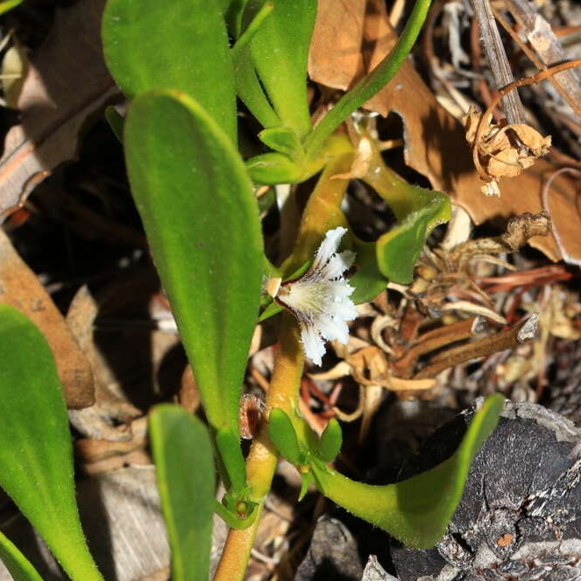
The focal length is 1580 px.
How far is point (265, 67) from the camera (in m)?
0.238
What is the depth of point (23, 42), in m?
0.292
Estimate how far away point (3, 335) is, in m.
0.207
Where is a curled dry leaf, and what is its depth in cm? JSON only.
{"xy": [502, 148], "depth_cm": 25.0}
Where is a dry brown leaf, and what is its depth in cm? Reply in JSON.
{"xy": [37, 305], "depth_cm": 28.5}
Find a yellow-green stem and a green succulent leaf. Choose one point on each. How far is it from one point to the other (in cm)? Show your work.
Yellow-green stem: pixel (259, 484), depth: about 23.6 cm
Green succulent leaf: pixel (201, 239), depth: about 20.9 cm
Gap in the image plane: about 3.5 cm
Depth gap = 23.6 - 20.9 = 2.7 cm
Distance = sqrt(gap in the image plane^2 + depth gap^2) = sqrt(3.5^2 + 2.7^2) = 4.4 cm
